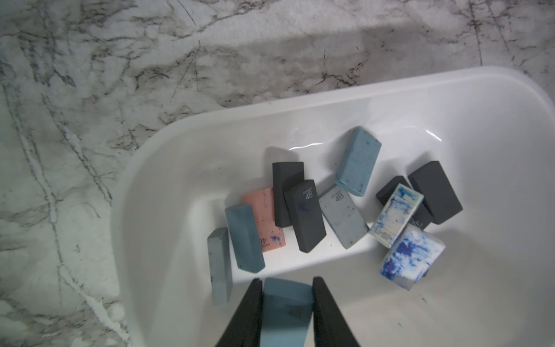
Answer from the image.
Prompt: How far is the blue eraser located at (286, 312) from me, looking through this camera?
Response: 0.08 m.

Prompt: For this image, determine the depth of the surface at (74, 35).
Response: Around 0.13 m.

Prompt: How long would a straight line from the blue eraser located at (286, 312) to the surface at (272, 180) be?
Response: About 0.08 m, straight-line.

Prompt: How far does the camera sit from the surface at (272, 180)?
Response: The depth is 0.14 m.

Prompt: Give me the range from the camera to the surface at (87, 68).
Response: Roughly 0.14 m from the viewpoint.

Prompt: Estimate depth: the surface at (90, 222).
Response: About 0.14 m.

